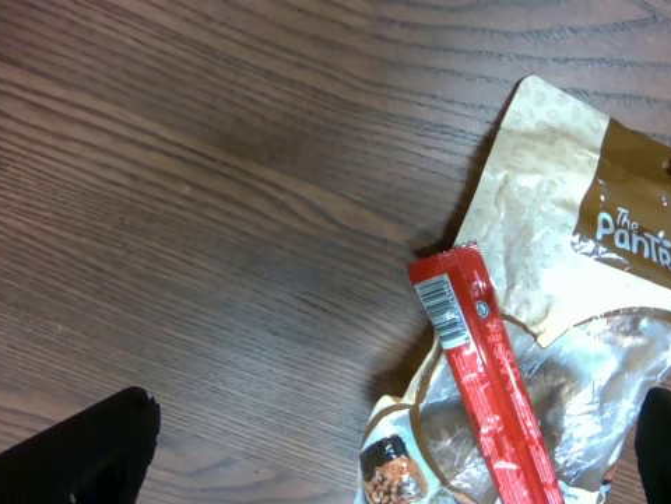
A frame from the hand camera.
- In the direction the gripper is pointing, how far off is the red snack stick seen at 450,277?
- 10.5 centimetres forward.
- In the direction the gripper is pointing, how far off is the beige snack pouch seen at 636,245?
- 10.4 centimetres forward.
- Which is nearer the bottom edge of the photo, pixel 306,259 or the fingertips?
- The fingertips are closer to the bottom edge than pixel 306,259.
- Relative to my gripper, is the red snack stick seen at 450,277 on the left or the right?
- The red snack stick seen at 450,277? right.
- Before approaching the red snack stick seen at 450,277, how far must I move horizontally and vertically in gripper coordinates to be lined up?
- It's 2.8 centimetres right and 2.6 centimetres down in the gripper's frame.
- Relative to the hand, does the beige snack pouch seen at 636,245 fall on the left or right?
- From what I can see, right.
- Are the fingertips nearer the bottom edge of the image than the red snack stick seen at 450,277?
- Yes.
